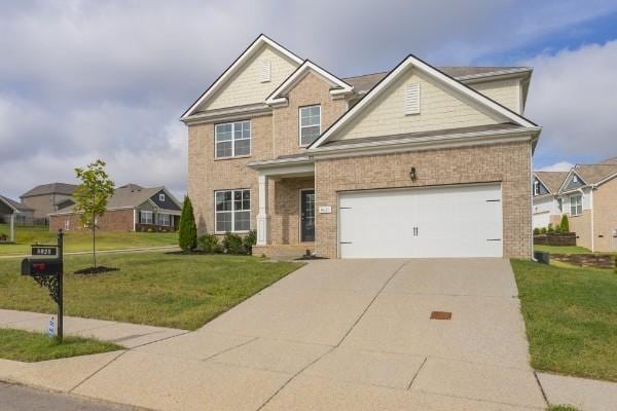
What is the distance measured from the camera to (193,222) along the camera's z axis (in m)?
21.6

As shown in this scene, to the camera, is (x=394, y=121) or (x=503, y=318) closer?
(x=503, y=318)

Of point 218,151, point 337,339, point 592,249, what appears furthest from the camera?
point 592,249

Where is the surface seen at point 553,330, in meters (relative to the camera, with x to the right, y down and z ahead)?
(3.70, 1.88, 7.45)

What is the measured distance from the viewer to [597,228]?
32.8m

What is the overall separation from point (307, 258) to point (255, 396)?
1072cm

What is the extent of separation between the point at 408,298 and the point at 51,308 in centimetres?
730

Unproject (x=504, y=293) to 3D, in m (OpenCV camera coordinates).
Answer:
(3.89, 1.75, 9.81)

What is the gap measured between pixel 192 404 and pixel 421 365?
2901 millimetres

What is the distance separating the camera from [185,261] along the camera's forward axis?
52.2 ft

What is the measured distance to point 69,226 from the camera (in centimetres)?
5659

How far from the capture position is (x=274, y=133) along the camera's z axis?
20578mm

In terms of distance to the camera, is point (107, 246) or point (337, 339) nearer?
point (337, 339)

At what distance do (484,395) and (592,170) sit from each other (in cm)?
3800

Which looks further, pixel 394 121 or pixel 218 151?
pixel 218 151

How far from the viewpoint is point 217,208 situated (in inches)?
870

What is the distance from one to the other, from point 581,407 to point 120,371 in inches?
205

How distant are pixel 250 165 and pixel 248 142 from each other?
324cm

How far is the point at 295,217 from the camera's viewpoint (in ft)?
64.9

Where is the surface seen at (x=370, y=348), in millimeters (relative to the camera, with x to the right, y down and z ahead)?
(899, 2073, 7141)

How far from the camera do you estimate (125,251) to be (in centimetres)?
2752

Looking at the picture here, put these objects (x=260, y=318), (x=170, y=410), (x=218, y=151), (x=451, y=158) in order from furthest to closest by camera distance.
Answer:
(x=218, y=151)
(x=451, y=158)
(x=260, y=318)
(x=170, y=410)

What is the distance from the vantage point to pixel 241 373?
6.00m
